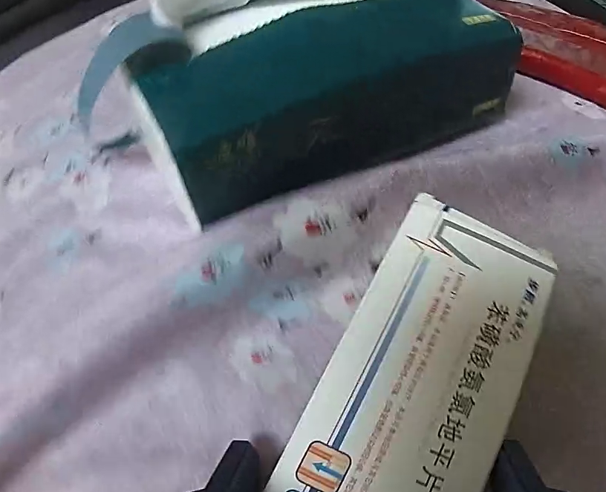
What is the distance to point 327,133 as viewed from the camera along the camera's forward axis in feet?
0.466

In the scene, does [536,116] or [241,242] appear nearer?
[241,242]

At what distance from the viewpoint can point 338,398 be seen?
0.110 metres

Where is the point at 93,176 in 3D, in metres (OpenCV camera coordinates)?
(-0.096, -0.034, 0.192)

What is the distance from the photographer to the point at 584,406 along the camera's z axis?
117 mm

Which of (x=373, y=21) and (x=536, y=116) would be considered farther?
(x=536, y=116)

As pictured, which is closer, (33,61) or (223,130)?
(223,130)

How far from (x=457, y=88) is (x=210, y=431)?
14.6 cm

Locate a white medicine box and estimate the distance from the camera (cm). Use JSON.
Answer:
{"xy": [416, 401], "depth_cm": 10.8}

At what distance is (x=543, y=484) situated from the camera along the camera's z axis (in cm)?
8.0

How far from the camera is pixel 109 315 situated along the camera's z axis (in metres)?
0.137

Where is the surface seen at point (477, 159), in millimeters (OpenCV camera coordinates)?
(60, -32, 153)

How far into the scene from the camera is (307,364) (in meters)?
0.131

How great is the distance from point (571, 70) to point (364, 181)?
159 mm

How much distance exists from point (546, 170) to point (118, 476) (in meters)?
0.185

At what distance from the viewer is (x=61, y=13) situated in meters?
0.824

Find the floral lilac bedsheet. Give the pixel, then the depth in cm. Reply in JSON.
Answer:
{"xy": [8, 357], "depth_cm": 14.1}

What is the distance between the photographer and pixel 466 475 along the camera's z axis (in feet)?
0.314

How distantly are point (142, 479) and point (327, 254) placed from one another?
0.285 feet
